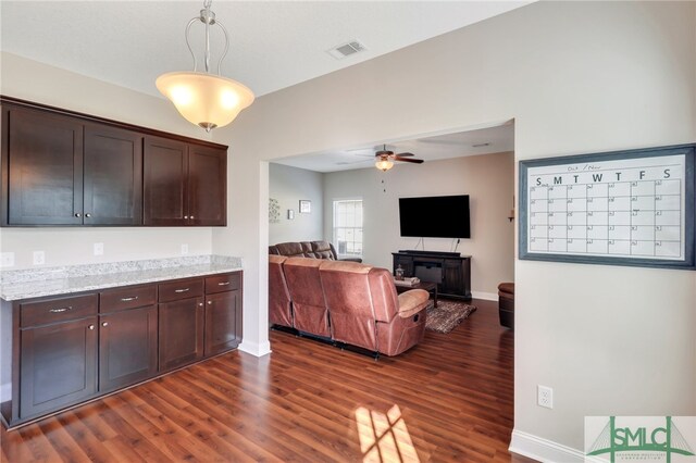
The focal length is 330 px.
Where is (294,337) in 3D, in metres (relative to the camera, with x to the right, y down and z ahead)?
(-0.70, 1.38, 4.31)

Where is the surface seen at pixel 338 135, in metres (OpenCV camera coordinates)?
(-0.09, -0.89, 3.06)

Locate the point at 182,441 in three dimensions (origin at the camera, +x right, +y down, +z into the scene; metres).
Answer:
(-1.11, 1.41, 2.22)

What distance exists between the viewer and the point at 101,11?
2.25 metres

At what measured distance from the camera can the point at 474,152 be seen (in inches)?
246

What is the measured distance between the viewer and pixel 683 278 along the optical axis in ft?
5.62

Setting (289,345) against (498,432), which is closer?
(498,432)

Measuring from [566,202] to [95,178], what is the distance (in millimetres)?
3732

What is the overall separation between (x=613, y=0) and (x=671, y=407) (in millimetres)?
2233

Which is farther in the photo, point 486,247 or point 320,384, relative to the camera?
point 486,247

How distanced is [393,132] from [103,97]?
2.91 m

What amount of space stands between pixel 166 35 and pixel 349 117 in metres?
1.54

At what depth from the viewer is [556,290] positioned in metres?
2.05

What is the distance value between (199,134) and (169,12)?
191 cm

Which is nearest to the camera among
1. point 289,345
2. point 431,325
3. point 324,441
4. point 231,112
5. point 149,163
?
point 231,112

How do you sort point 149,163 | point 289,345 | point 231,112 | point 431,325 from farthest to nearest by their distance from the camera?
point 431,325, point 289,345, point 149,163, point 231,112

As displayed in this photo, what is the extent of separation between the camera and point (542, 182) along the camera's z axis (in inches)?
81.7

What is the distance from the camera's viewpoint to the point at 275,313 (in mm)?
4512

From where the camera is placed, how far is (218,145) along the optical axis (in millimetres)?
3916

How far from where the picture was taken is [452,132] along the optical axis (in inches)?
97.7

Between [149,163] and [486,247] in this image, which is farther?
[486,247]

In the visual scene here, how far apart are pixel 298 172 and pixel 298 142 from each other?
15.4 ft

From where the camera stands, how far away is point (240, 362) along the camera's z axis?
3.53 meters
